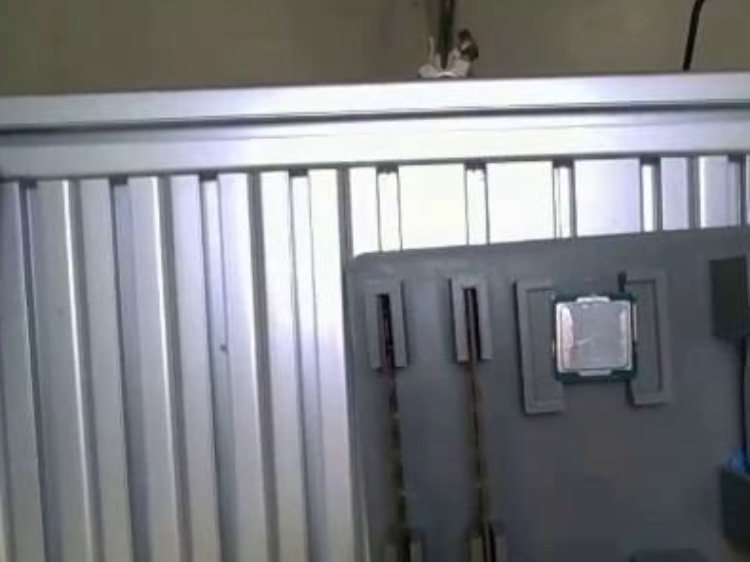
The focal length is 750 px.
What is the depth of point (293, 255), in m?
0.33
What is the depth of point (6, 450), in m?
0.33
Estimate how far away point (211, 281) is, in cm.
33.2
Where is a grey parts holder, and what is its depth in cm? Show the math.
Position in the image: (599, 473)
Opposite edges: (362, 471), (740, 443)
Size in the image = sqrt((740 - 362)^2 + (471 - 443)^2) = 379 px
Physical size: about 16.9 cm
Distance from the camera = focal length * physical size / size in the image = 750 * 16.9 / 379 = 33.4 cm
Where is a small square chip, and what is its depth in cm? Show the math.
Position in the image: (595, 323)
Opposite edges: (593, 295), (596, 378)
Size in the image = sqrt((596 - 593)^2 + (378 - 295)^2) = 83 px
Physical size: about 3.6 cm
Distance from the camera = focal length * physical size / size in the image = 750 * 3.6 / 83 = 32.5 cm
